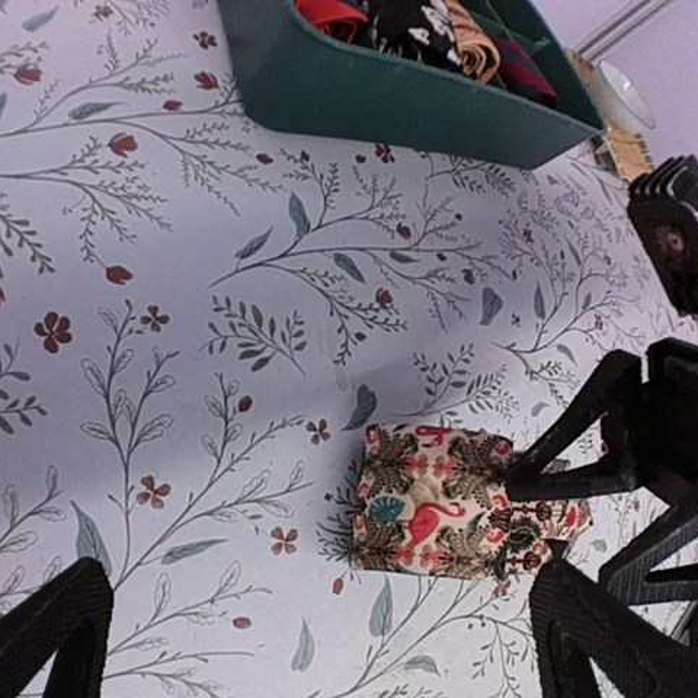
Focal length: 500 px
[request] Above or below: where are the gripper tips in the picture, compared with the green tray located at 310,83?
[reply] below
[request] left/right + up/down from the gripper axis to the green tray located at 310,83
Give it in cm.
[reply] left: 0.6 cm, up: 10.7 cm
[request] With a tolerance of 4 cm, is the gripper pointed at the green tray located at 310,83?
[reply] no
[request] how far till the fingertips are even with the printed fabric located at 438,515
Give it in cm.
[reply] 7.9 cm
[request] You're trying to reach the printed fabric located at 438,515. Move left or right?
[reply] right
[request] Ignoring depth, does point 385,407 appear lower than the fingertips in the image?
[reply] no
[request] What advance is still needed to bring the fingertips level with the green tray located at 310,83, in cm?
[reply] 20.5 cm
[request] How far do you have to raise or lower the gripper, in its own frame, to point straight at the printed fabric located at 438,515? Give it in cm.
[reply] down: 5.8 cm
